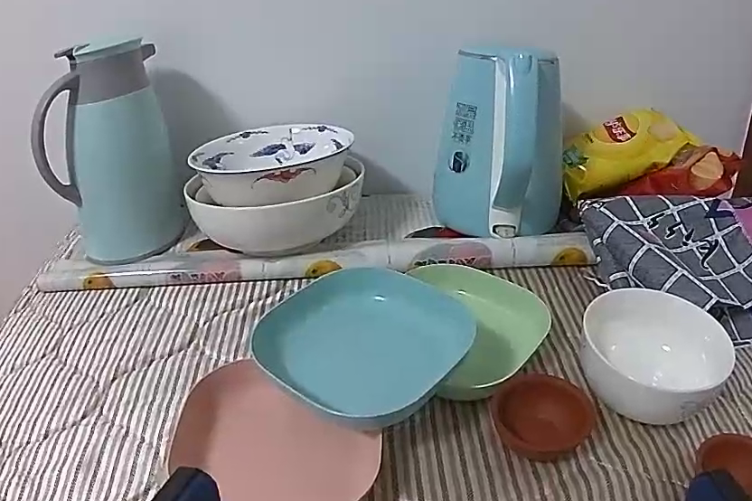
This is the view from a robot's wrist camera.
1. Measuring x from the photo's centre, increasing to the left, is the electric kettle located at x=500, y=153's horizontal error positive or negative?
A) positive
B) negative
B)
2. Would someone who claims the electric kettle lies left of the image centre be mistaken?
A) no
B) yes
B)
